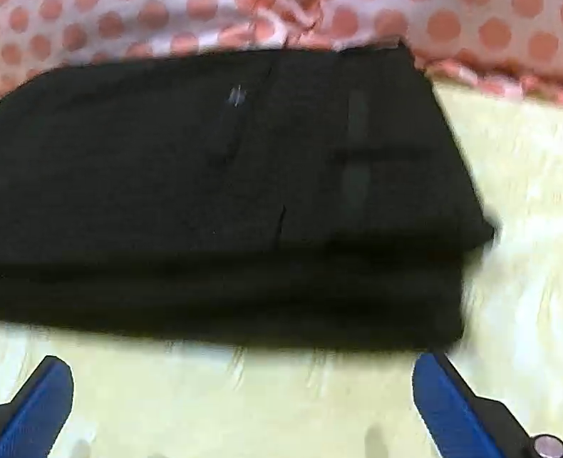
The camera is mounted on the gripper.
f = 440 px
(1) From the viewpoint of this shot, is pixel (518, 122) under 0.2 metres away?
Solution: Nope
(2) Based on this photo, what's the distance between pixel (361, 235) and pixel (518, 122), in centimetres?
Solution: 20.5 centimetres
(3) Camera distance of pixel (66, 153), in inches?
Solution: 9.4 inches
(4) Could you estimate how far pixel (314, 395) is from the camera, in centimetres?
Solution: 14.5 centimetres
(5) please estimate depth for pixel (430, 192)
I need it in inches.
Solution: 6.5 inches
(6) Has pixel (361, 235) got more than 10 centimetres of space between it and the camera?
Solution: Yep
